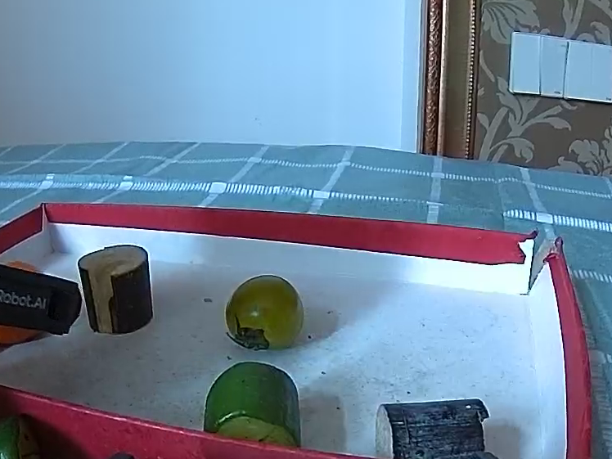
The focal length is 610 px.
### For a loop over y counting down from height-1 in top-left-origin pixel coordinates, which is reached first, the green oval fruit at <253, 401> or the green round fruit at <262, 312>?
The green oval fruit

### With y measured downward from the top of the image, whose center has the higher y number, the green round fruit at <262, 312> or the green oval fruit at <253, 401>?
The green oval fruit

